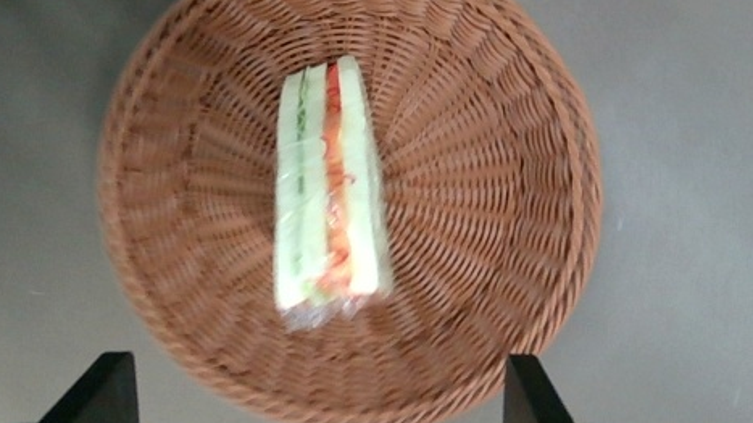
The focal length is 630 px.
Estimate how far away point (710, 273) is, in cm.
40.7
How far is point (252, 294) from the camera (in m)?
0.418
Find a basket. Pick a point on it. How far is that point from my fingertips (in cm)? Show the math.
Where the fingertips would meet: pixel (325, 362), depth ~ 16.3 cm
Basket: pixel (473, 186), depth ~ 39.1 cm
Forward = object depth - fingertip depth = 39.1 - 16.3 = 22.8 cm
Right of the fingertips ~ 7.5 cm
Down from the fingertips ~ -3.7 cm
Distance = sqrt(forward**2 + right**2 + down**2) = sqrt(22.8**2 + 7.5**2 + (-3.7)**2) = 24.3 cm
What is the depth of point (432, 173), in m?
0.390
